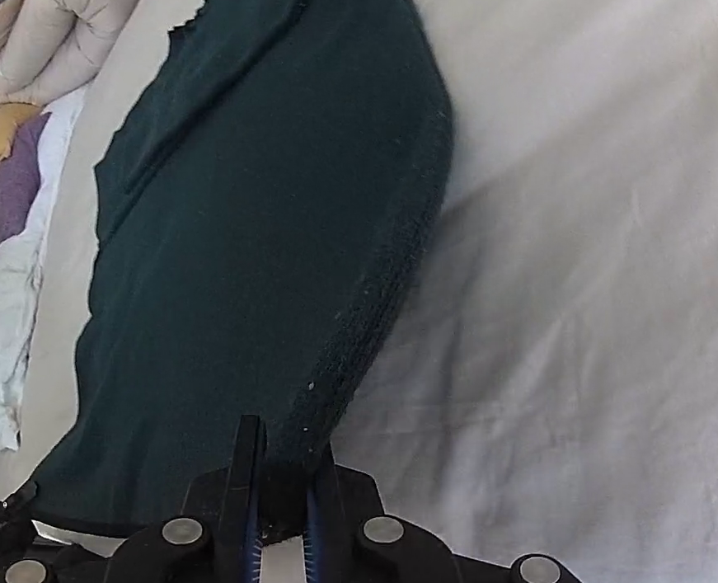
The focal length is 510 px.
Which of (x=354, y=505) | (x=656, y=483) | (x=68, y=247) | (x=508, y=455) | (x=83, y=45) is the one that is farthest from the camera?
(x=83, y=45)

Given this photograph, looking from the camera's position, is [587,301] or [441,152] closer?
[587,301]

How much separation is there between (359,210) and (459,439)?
0.119m

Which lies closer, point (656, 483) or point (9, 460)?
point (656, 483)

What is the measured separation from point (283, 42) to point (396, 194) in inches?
7.83

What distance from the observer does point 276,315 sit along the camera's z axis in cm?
26.9

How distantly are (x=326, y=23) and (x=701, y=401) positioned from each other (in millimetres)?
302

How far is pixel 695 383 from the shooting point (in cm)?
12.1

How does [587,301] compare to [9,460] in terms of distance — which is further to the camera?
[9,460]

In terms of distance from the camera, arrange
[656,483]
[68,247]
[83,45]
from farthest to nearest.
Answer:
[83,45]
[68,247]
[656,483]

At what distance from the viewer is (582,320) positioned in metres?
0.154

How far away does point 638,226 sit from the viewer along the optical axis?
145 mm

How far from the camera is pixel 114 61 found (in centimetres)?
100.8

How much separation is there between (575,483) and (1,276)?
1.414 meters

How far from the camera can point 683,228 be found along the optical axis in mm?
133

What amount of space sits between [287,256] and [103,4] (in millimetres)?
1186

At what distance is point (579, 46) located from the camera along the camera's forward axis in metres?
0.173

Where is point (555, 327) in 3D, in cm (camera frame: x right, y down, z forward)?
(6.5, 1.2, 16.1)

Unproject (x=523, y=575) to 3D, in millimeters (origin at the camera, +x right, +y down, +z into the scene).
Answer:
(29, 46, 72)

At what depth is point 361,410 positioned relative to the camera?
21.3 cm

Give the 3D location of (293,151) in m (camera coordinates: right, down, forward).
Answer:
(-0.038, -0.084, 0.296)

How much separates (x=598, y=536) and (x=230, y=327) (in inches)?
9.11

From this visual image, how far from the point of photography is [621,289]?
0.146 m
